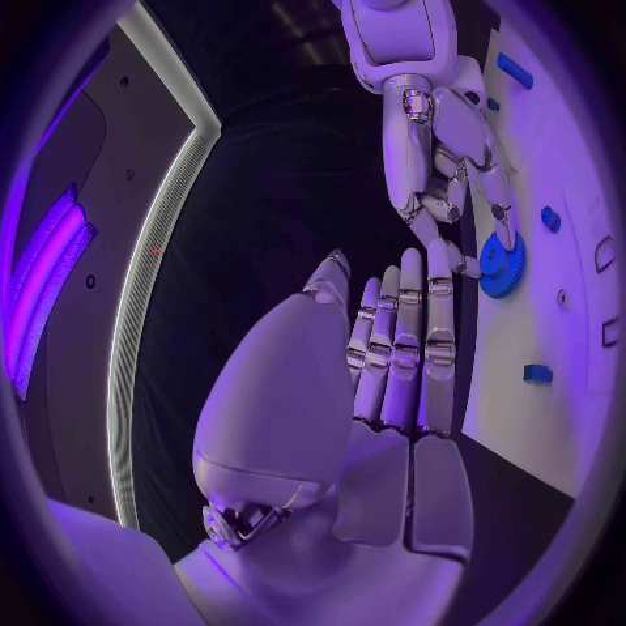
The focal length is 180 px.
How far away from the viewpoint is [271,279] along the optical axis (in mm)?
682

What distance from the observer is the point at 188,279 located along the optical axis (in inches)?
33.11

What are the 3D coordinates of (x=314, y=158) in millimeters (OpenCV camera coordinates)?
(5, -611, 758)

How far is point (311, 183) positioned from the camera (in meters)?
0.728

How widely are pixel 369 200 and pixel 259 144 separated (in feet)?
2.673

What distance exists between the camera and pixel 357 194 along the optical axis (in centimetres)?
65.3

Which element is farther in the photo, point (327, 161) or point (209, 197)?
point (209, 197)

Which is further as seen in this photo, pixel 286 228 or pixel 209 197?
pixel 209 197

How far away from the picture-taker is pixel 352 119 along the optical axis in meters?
0.758

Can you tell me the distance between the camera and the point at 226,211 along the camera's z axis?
85.8cm

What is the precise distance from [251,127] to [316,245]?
108.4 centimetres

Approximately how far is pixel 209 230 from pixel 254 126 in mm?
767

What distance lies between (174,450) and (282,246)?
0.995 metres

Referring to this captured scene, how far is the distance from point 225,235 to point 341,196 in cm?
58.6

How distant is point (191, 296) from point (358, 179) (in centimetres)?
92.5

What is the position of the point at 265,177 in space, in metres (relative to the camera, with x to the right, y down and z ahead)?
(-0.250, -0.577, 0.823)

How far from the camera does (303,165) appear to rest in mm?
767

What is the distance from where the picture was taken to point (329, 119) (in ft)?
2.622

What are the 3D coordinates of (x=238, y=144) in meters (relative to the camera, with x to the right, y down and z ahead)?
(-0.540, -0.976, 1.003)

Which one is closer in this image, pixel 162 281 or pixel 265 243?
pixel 265 243

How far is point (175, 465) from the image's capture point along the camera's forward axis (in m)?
0.632
